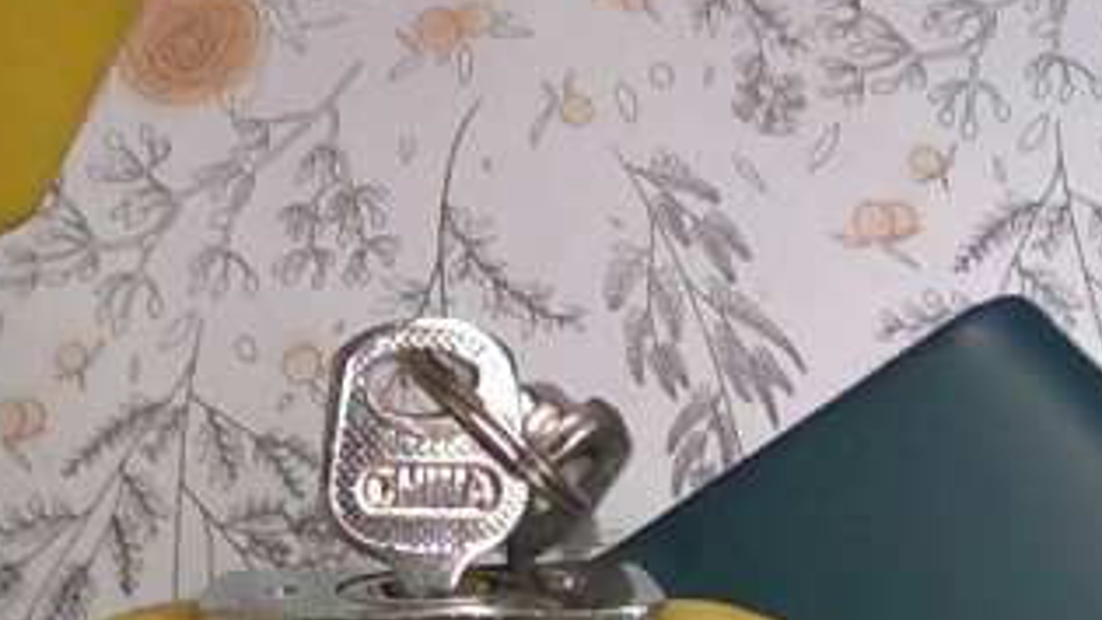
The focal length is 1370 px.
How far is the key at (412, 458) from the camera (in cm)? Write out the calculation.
Real size ≈ 1.2 cm
Endpoints: (327, 458), (498, 458)
Size in pixels = 498 − 327 = 171 px
Distance from the camera = focal length × real size / size in pixels = 1370 × 1.2 / 171 = 9.6 cm
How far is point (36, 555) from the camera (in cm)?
29.6
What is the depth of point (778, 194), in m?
0.313
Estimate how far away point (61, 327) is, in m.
0.321
